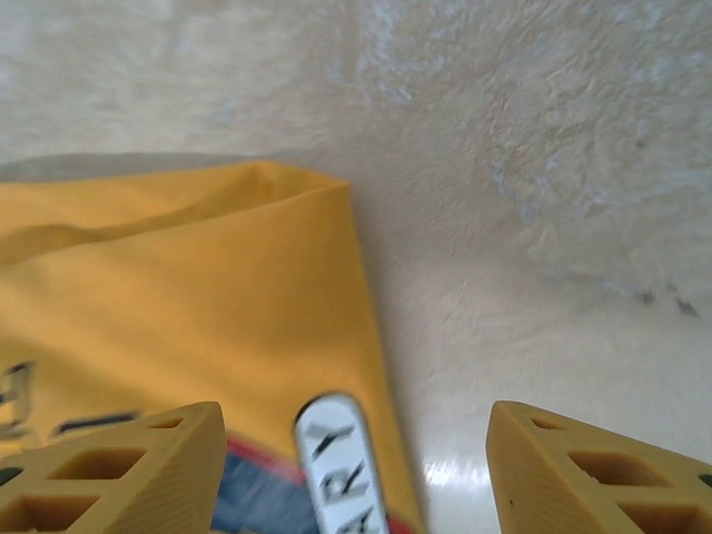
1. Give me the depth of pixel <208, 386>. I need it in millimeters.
125 mm
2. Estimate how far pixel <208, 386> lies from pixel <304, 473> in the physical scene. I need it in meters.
0.037 m
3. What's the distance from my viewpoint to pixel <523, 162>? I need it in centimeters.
11.7 cm
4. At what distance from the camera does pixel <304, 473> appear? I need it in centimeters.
12.2 cm
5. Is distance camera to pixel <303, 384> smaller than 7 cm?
No
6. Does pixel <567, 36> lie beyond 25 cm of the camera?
No
